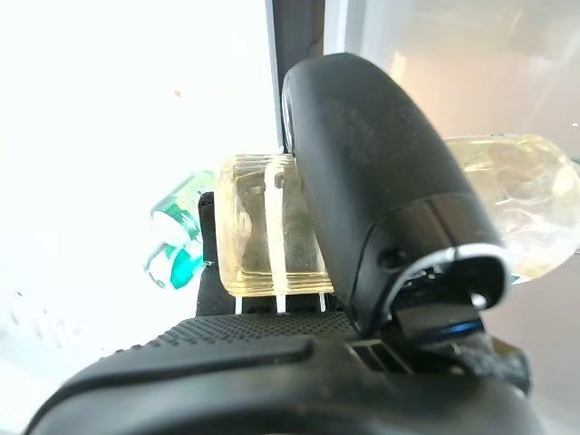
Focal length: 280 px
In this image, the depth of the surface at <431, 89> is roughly twenty-five centimetres.
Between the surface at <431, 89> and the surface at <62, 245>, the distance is forty centimetres.
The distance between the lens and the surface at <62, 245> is twenty-nine centimetres.
